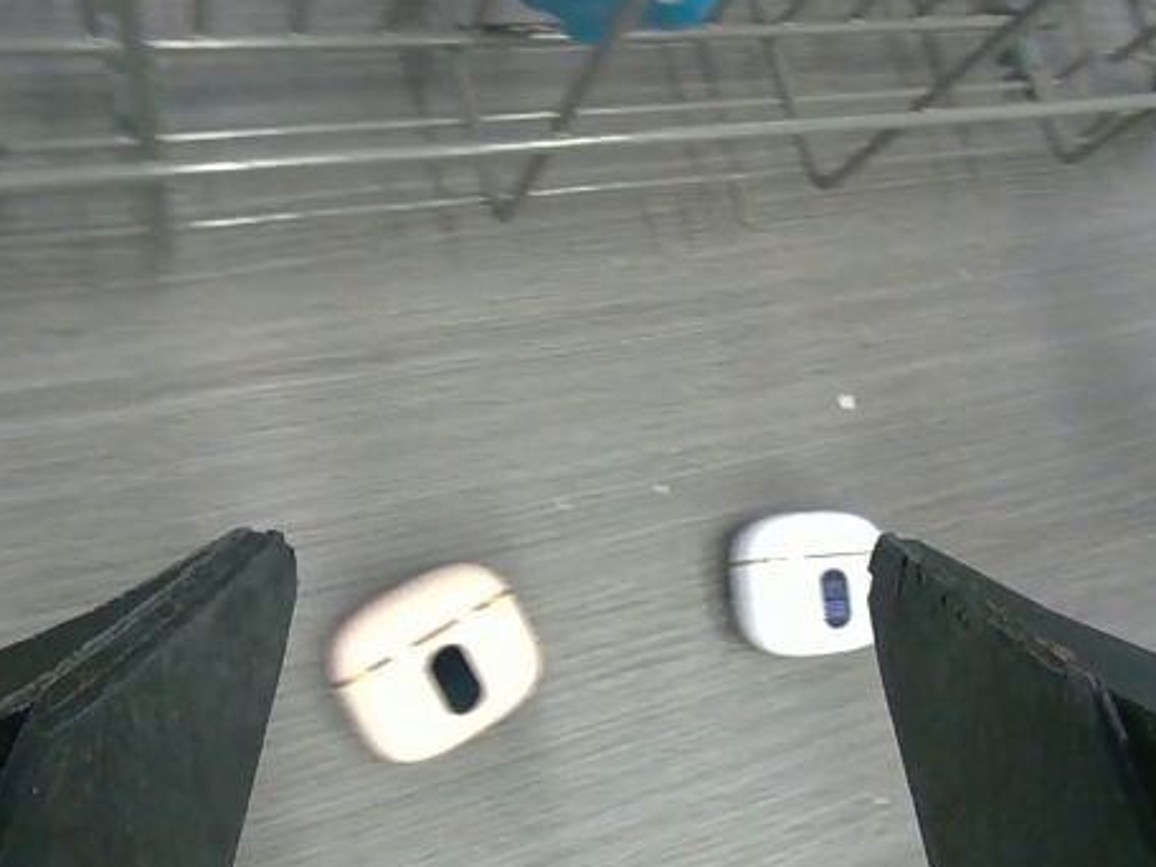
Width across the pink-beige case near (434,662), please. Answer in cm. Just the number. 5.2
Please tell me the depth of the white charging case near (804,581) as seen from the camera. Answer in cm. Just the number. 30.3
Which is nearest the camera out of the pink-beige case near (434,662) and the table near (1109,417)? pink-beige case
